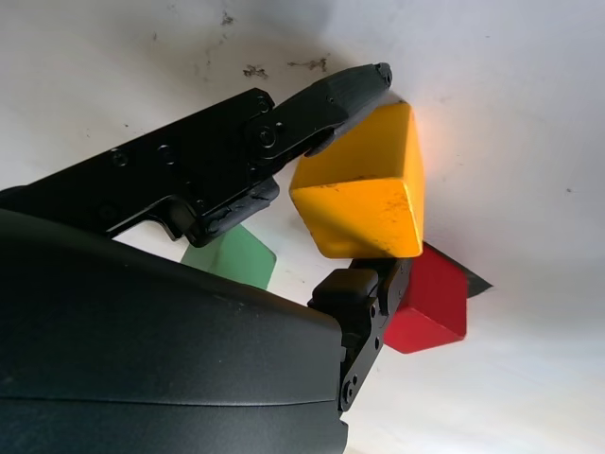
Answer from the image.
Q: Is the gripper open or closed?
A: The gripper is open, with its fingers spread apart on either side of the yellow block.
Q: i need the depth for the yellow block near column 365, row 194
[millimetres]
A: 139
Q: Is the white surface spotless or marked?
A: The white surface is marked with a few dark specks and smudges.
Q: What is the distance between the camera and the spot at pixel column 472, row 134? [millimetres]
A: 164
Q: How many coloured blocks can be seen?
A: Three blocks
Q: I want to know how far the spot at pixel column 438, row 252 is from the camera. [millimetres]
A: 232
